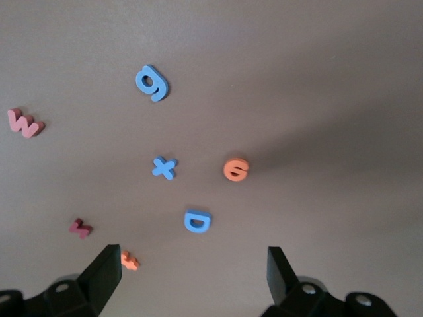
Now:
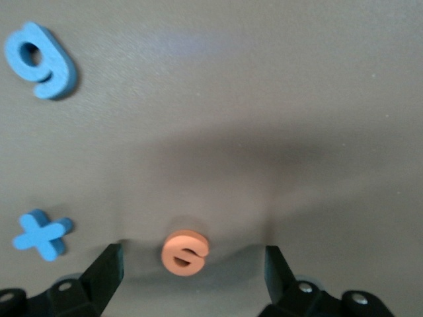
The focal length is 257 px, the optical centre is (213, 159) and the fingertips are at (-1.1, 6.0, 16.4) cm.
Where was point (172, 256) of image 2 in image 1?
[229, 171]
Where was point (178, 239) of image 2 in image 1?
[231, 162]
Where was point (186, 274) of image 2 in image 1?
[237, 180]
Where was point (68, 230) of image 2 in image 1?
[175, 164]
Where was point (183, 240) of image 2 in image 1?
[234, 163]
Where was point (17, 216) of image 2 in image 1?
[152, 159]
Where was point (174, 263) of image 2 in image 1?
[230, 174]
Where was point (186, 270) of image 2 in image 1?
[237, 178]
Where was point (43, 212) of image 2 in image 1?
[162, 157]
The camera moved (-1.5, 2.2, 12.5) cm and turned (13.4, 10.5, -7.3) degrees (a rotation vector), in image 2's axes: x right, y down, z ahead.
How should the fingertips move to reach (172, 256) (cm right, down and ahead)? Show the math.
Match in image 1: (229, 171)
Lens distortion: small
Corrected for the turn = (229, 171) rotated by (-13.4, -10.5, 7.3) degrees = (176, 232)
Disparity in y = 232 − 256 = -24 px
Pixels from centre = 232 − 159 = 73 px
Depth = (focal length × move down − pixels from centre × move ahead) ÷ disparity = (257 × 2.2 − 73 × 12.5) ÷ (-24) = (565.4 − 912.5) ÷ (-24) = -347.1 ÷ (-24) = 14.5 cm
Right of the camera = (x − centre x) × depth ÷ focal length = (172 − 213) × 14.5 ÷ 257 = -2.3 cm
Down from the camera = (y − centre y) × depth ÷ focal length = (256 − 159) × 14.5 ÷ 257 = 5.5 cm
Offset = (right, down, depth) − fingertips = (-2.3, 5.5, 14.5) − (-1.1, 6.0, 16.4) = (-1.2, -0.5, -1.9) cm
Between the fingers? yes
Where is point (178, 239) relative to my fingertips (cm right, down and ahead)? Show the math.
Match in image 1: (231, 162)
Lens distortion: small
Corrected for the turn = (231, 162) rotated by (-13.4, -10.5, 7.3) degrees = (179, 223)
Disparity in y = 223 − 239 = -16 px
Pixels from centre = 223 − 159 = 64 px
Depth = (focal length × move down − pixels from centre × move ahead) ÷ disparity = (257 × 2.2 − 64 × 12.5) ÷ (-16) = (565.4 − 800) ÷ (-16) = -234.6 ÷ (-16) = 14.7 cm
Right of the camera = (x − centre x) × depth ÷ focal length = (178 − 213) × 14.7 ÷ 257 = -2.0 cm
Down from the camera = (y − centre y) × depth ÷ focal length = (239 − 159) × 14.7 ÷ 257 = 4.6 cm
Offset = (right, down, depth) − fingertips = (-2.0, 4.6, 14.7) − (-1.1, 6.0, 16.4) = (-0.9, -1.4, -1.7) cm
Between the fingers? maybe
